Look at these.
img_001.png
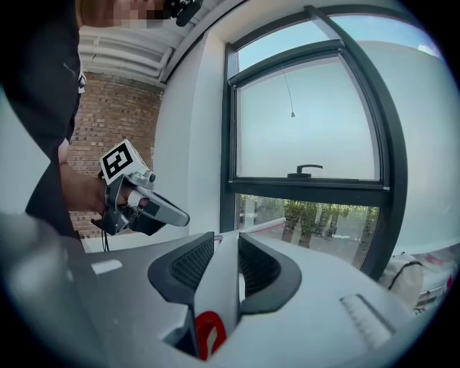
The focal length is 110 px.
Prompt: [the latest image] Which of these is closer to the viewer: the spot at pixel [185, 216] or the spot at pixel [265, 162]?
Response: The spot at pixel [185, 216]

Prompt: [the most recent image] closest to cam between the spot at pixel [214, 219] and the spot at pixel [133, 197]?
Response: The spot at pixel [133, 197]

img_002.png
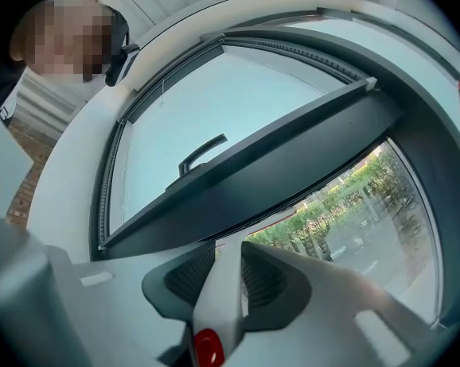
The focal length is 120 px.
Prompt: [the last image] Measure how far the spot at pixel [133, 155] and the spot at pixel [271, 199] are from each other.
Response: 24.8 in

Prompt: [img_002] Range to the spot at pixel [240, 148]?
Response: 5.9 in

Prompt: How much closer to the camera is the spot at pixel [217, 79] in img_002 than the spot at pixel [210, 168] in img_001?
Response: 12.3 in

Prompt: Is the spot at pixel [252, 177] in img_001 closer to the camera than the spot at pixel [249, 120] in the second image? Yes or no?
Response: No

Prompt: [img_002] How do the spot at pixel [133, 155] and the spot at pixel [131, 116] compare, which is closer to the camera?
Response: The spot at pixel [133, 155]

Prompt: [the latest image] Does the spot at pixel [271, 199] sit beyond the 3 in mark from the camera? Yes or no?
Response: Yes

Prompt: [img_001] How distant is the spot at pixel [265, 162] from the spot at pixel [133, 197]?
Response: 25.2 in

